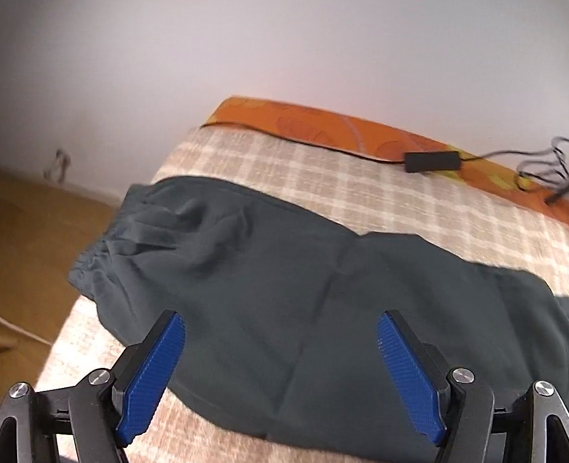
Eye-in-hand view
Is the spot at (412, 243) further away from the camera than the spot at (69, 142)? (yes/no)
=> No
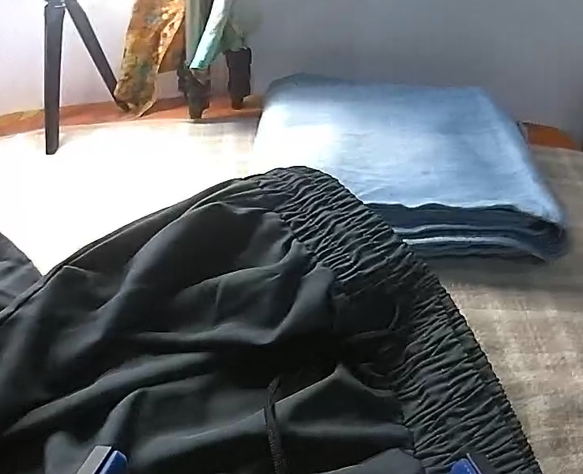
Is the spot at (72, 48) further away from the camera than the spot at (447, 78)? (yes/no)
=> No
